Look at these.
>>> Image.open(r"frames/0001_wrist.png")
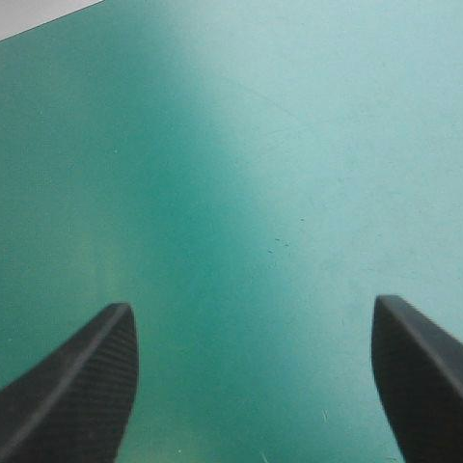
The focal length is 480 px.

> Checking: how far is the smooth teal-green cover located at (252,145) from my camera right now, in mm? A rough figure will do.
Maybe 484 millimeters.
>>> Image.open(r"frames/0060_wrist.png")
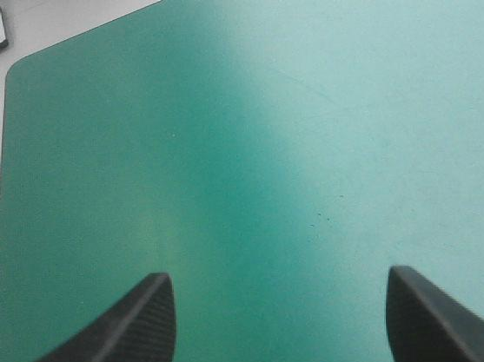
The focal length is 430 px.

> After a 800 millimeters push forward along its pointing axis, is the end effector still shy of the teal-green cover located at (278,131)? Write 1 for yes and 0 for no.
0
